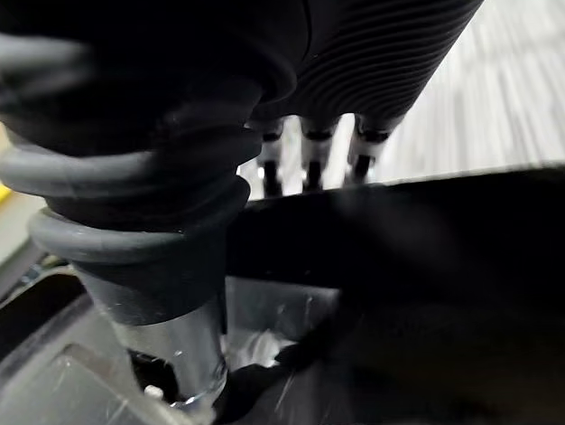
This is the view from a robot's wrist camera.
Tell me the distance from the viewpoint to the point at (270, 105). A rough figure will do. 3 in
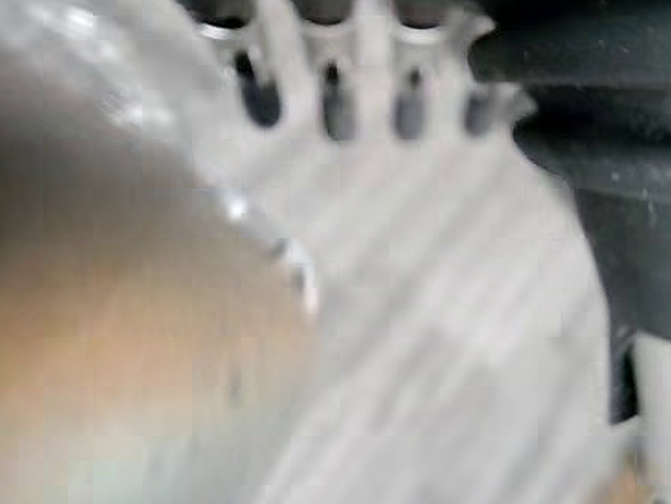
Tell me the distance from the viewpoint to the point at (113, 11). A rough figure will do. 20 in
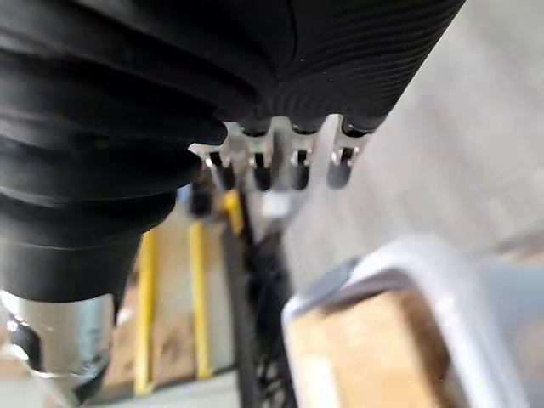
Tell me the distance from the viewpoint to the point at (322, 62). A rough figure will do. 3 in
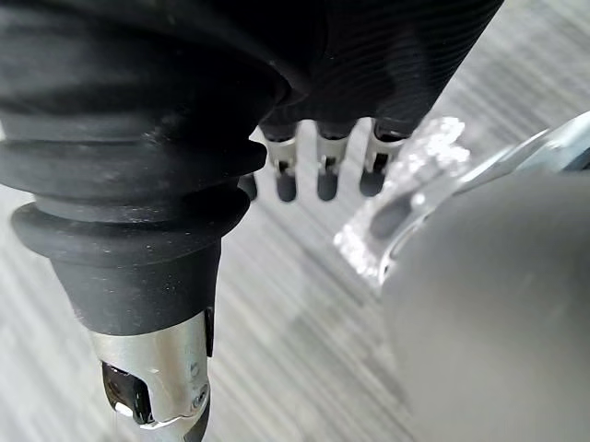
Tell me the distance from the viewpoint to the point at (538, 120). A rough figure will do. 19 in
